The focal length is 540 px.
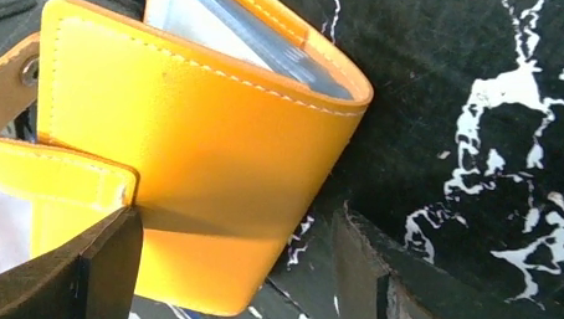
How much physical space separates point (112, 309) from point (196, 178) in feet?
0.122

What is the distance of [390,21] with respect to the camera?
11.9 centimetres

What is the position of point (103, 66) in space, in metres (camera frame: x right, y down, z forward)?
(-0.039, -0.020, 0.116)

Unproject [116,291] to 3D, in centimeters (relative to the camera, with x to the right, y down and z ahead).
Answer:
(-3.8, 3.0, 12.1)

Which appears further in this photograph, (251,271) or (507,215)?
(251,271)

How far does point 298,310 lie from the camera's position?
19.1 centimetres

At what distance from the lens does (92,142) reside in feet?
0.420

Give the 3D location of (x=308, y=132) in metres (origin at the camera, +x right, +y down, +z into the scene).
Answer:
(0.006, -0.006, 0.125)

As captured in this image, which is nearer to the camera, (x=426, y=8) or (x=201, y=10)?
(x=426, y=8)

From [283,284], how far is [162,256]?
0.051 meters

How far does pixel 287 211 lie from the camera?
5.65 inches

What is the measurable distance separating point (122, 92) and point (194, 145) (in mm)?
21

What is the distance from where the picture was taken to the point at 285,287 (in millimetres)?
188

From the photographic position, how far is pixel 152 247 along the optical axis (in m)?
0.153

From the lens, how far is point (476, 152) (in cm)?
11.7

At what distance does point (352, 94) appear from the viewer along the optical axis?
12.4 cm

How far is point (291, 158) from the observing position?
5.14 inches

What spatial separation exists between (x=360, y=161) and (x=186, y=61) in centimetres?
5.3

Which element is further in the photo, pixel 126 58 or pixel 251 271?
pixel 251 271

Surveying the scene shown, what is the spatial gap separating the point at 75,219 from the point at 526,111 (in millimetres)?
112

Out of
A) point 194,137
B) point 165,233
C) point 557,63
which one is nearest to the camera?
point 557,63

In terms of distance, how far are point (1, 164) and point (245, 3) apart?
0.073 meters

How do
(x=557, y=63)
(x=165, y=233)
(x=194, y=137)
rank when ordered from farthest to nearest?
(x=165, y=233) > (x=194, y=137) > (x=557, y=63)
